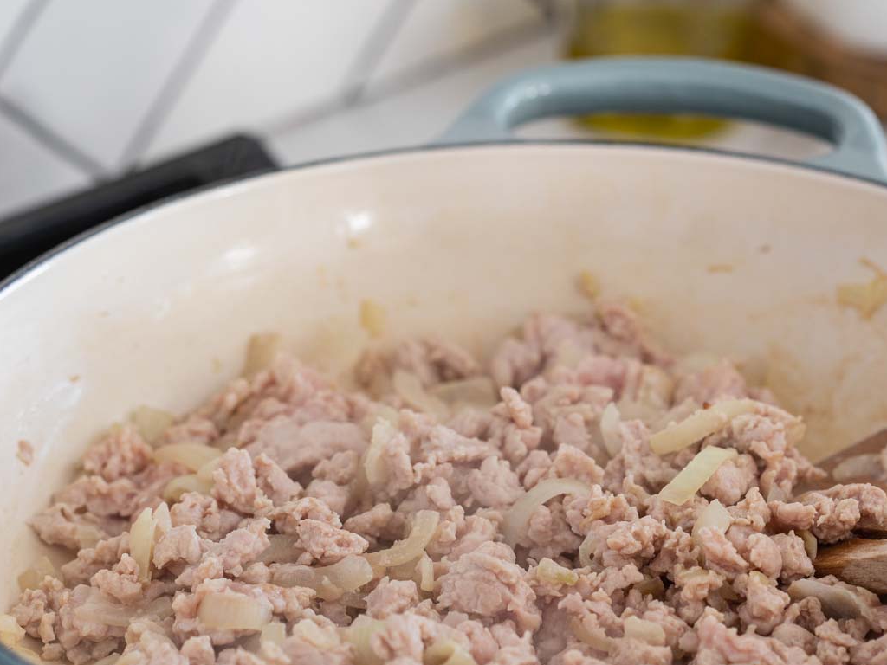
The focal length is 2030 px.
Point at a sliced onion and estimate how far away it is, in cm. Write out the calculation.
Position in the image: (699, 425)
Endpoints: (651, 448), (754, 400)
Span in the image = √((754 - 651)² + (448 - 400)²) = 114 px
True span ≈ 3.1 cm
Depth = focal length · true span / span in the image = 2030 · 3.1 / 114 = 55.2 cm
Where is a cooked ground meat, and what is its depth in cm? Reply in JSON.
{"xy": [496, 573], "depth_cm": 50.6}
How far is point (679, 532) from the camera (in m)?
0.517
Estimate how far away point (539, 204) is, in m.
0.617
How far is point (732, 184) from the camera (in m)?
0.601
